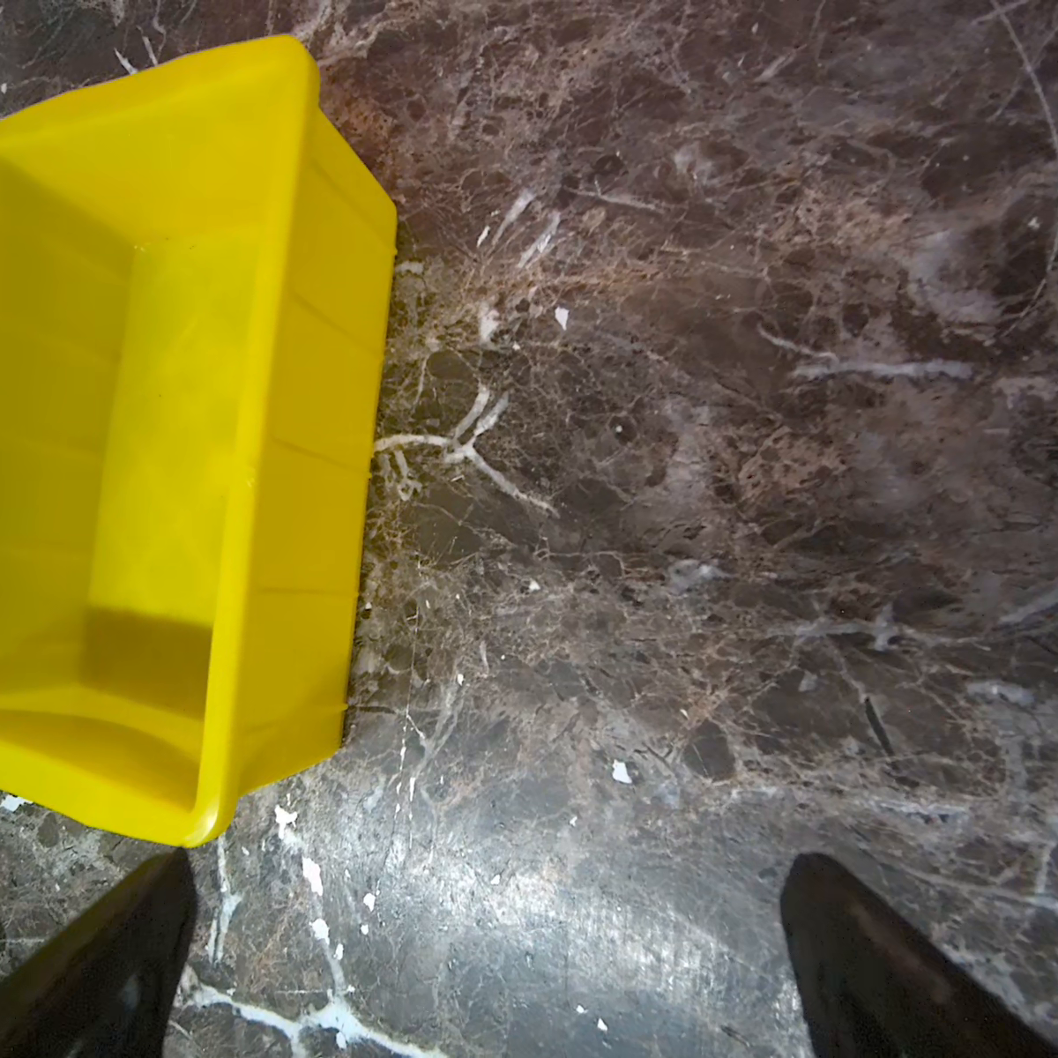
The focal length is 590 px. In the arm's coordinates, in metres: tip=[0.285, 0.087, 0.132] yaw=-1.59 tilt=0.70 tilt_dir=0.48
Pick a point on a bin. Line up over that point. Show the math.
Bin: pixel (321, 413)
Spot straight below the gripper: (613, 744)
Error right in the image ≈ -0.090 m
Error up in the image ≈ 0.104 m
Image right, in the arm's axes = (cos(yaw), sin(yaw)) = (cos(-1.59), sin(-1.59)) = (-0.019, -1.000)
Image up, in the arm's axes = (-sin(yaw), cos(yaw)) = (1.000, -0.019)
Move = error right × image right + error up × image up = -0.090 × (-0.019, -1.000) + 0.104 × (1.000, -0.019) = (0.106, 0.088) m
Target = tip + move = (0.285, 0.087) + (0.106, 0.088) = (0.391, 0.175) m
Length of the move = √(0.106² + 0.088²) = 0.138 m
Lined up before moving (within 0.02 m)? 0.138 ≥ 0.02, so no
